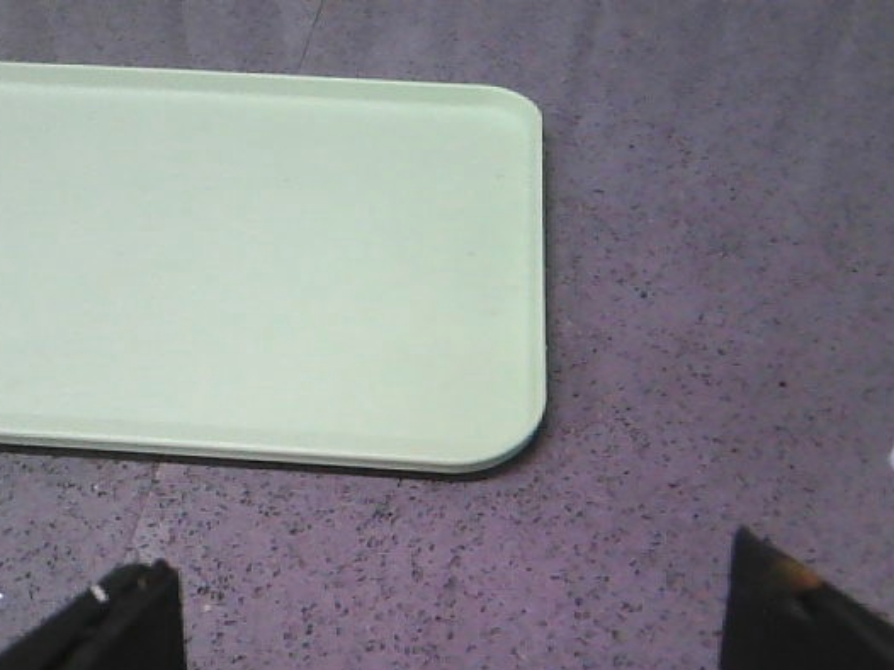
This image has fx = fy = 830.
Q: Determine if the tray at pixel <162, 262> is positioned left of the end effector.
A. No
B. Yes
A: B
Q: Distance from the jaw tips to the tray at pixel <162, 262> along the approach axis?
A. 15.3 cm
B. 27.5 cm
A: B
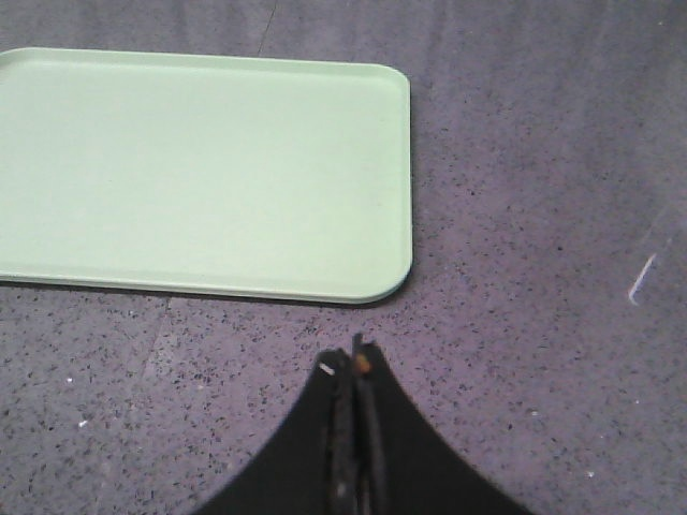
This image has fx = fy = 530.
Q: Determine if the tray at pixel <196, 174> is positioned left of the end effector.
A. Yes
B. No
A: A
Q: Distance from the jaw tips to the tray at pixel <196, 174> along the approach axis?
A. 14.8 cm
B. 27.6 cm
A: B
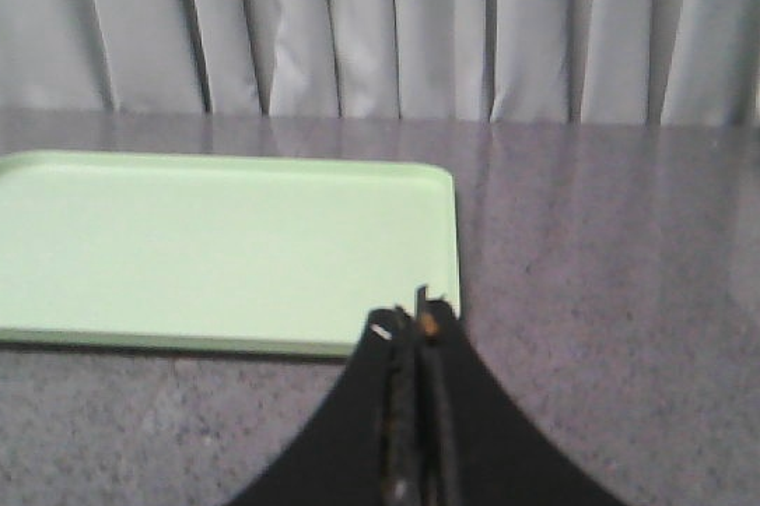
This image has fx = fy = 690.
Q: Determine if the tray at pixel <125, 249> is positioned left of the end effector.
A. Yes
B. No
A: A
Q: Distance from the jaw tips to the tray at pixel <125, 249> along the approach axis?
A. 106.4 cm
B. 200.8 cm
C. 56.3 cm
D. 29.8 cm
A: D
